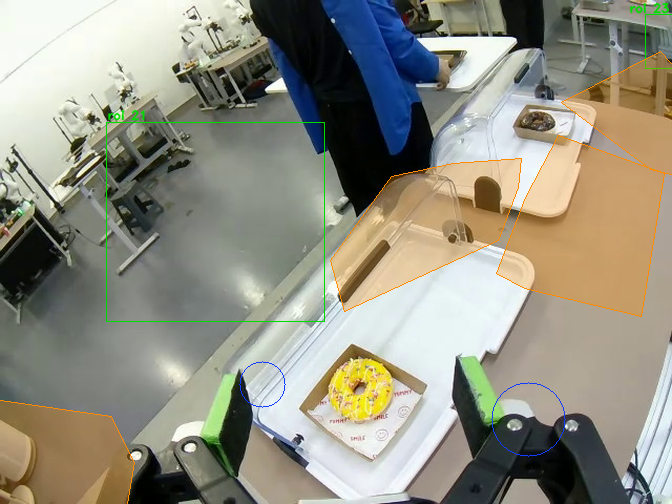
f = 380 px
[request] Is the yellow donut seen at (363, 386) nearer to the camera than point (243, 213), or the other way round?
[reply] the yellow donut seen at (363, 386)
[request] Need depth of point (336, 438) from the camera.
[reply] 1.6 feet
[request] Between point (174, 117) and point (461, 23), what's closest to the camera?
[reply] point (461, 23)
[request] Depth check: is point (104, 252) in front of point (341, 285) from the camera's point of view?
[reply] nope
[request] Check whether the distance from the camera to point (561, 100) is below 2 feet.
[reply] nope
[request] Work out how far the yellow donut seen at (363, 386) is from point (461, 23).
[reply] 14.8 feet
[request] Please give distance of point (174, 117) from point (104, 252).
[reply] 10.4 feet
